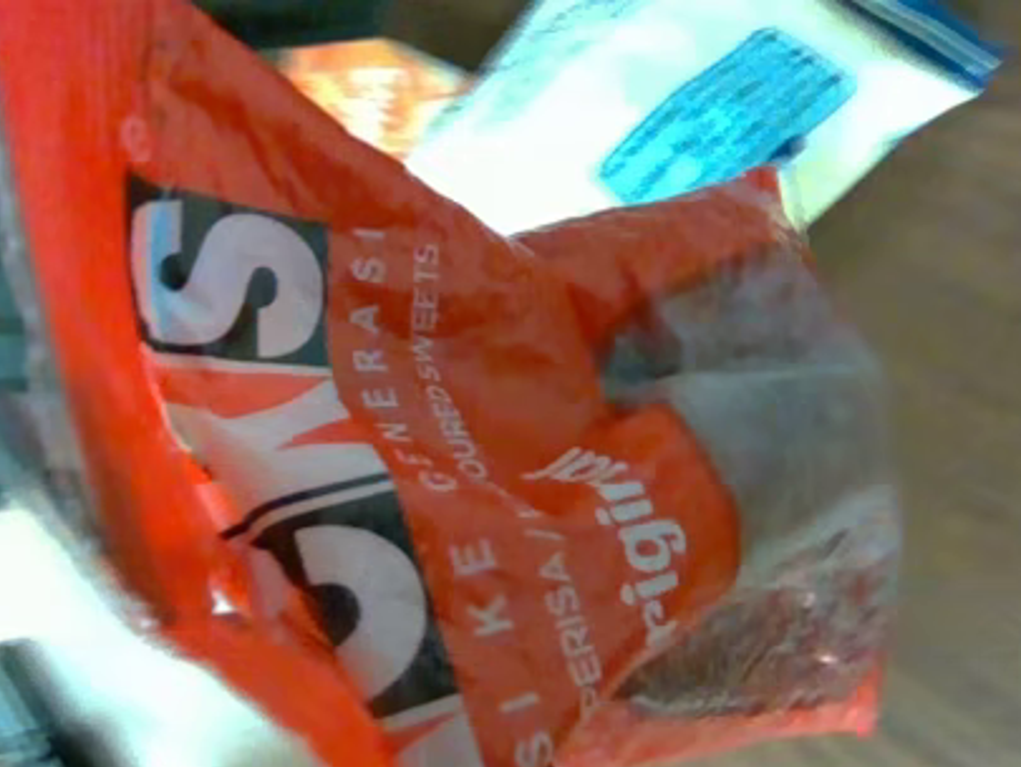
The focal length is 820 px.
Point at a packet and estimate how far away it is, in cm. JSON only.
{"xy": [641, 97], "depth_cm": 22.1}
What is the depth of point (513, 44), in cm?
24.6
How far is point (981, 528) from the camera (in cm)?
21.4
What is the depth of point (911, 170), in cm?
22.1
